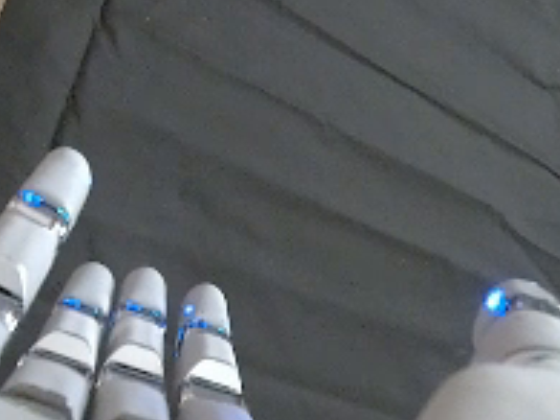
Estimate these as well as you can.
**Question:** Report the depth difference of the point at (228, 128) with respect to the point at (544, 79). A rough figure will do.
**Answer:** -15 cm

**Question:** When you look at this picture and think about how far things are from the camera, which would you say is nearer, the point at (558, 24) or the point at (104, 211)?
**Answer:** the point at (104, 211)

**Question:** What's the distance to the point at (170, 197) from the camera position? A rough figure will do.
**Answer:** 71 cm

